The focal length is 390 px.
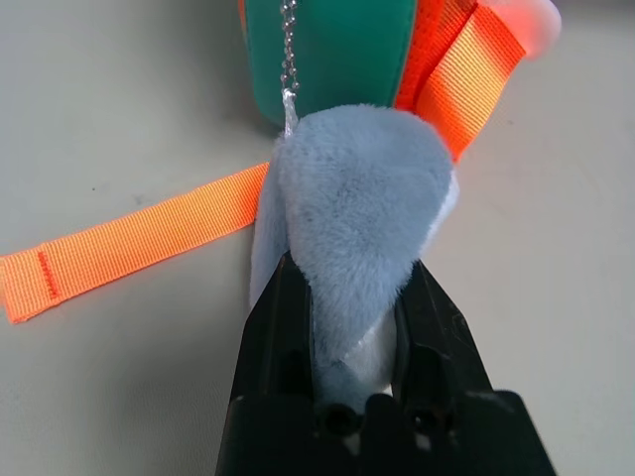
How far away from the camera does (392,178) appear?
0.101 meters

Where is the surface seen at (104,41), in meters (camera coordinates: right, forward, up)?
(-0.102, 0.186, 0.096)

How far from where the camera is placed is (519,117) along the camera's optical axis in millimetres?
206

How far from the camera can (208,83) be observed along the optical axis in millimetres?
184

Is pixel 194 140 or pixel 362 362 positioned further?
pixel 194 140

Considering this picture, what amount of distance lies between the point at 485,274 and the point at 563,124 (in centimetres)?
10.7

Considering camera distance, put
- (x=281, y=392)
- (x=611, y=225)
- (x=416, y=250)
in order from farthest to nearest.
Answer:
(x=611, y=225), (x=416, y=250), (x=281, y=392)

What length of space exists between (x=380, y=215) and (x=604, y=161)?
0.172m

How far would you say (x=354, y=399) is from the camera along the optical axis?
0.276ft

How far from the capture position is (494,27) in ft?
0.422

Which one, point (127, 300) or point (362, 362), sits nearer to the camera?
point (362, 362)

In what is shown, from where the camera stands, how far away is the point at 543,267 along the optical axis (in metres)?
0.169

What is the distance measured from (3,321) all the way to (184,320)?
0.190 ft

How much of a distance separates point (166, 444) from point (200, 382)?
0.067ft

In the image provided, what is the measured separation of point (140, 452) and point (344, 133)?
114 mm

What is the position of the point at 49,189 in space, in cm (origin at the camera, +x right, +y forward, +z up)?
(-10.4, 15.0, 2.0)

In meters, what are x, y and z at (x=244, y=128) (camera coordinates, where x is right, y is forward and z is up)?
(-0.033, 0.176, 0.051)

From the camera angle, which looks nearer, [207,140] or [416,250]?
[416,250]

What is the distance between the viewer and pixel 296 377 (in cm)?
7.5

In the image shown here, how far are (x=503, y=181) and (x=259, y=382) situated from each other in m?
0.162

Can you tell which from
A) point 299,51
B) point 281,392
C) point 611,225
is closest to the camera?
point 281,392

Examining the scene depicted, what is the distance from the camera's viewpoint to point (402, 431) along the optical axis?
59 millimetres

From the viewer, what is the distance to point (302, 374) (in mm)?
76
